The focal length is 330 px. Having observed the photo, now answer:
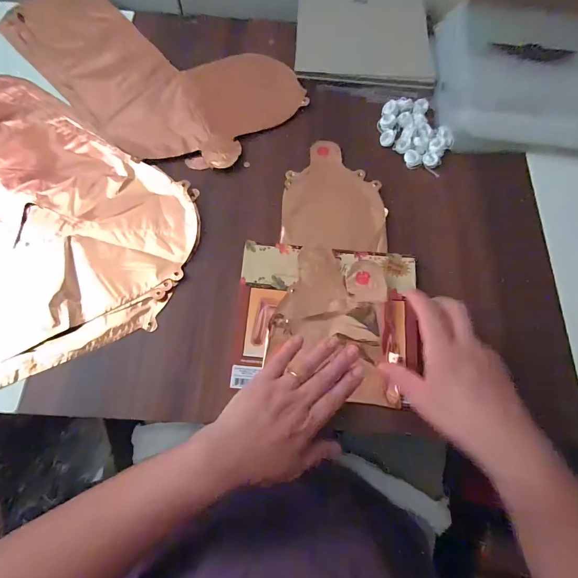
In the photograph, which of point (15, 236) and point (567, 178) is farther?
point (567, 178)

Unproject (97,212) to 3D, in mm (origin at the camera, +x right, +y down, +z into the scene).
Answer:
(-225, -90, 381)

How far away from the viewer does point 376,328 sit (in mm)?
350

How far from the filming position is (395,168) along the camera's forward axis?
42.2 cm

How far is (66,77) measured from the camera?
450 millimetres

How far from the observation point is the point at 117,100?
1.433 ft

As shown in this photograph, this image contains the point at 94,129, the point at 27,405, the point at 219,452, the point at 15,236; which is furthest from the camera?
the point at 94,129

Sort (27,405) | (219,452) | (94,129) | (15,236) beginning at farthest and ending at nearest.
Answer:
(94,129)
(15,236)
(27,405)
(219,452)

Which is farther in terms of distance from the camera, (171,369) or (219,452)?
(171,369)

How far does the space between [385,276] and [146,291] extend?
0.864ft

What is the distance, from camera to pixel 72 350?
32.8 centimetres

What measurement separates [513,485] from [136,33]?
2.305 feet

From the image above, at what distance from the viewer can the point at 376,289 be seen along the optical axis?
35.6 centimetres

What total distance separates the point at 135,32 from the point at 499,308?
628 mm

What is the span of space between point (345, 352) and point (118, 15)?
2.015ft

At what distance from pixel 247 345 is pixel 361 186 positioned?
9.30 inches

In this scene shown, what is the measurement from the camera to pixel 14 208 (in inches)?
14.88

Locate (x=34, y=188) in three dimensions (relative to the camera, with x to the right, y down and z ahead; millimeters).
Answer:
(-309, -122, 391)

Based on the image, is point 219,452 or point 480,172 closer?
point 219,452

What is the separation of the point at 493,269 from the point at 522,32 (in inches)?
14.36

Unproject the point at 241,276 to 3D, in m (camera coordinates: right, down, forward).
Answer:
(-0.053, -0.013, 0.363)

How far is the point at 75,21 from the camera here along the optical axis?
1.619 feet

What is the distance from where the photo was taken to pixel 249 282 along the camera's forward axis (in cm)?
36.1
